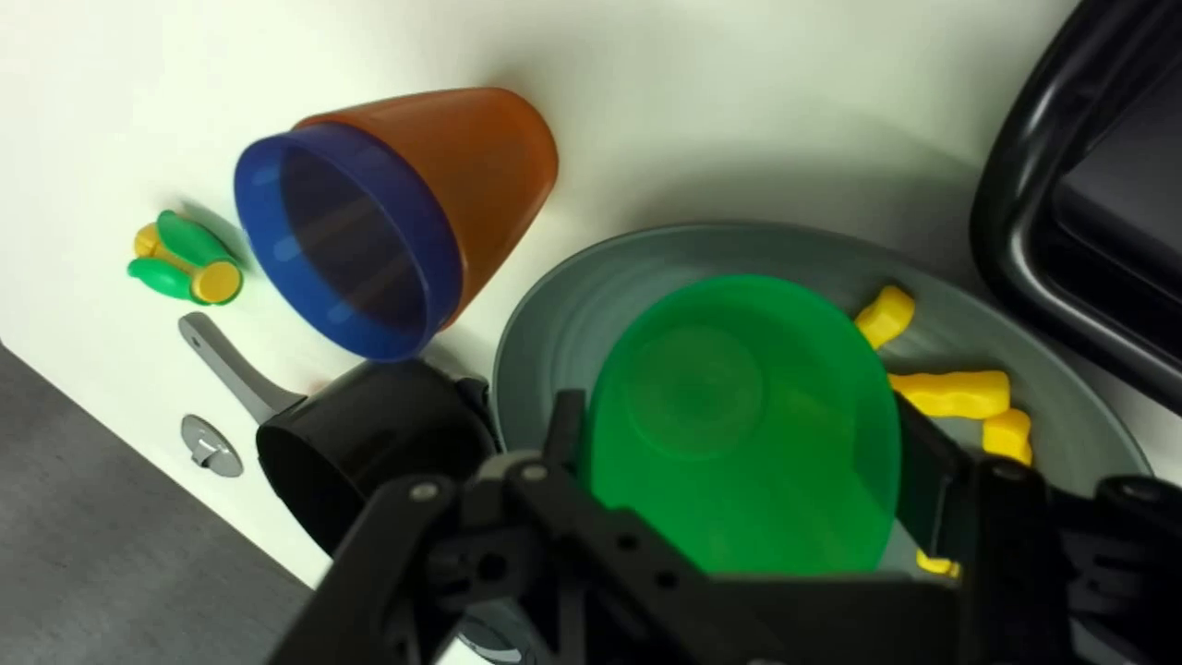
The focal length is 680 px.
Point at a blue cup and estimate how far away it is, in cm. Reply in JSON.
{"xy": [421, 223], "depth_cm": 19.1}
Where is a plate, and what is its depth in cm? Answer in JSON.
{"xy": [572, 342], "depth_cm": 29.7}
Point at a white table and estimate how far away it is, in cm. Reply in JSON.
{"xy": [720, 55], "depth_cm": 20.8}
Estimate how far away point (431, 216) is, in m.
0.193
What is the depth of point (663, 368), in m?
0.179
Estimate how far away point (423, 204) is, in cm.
19.0
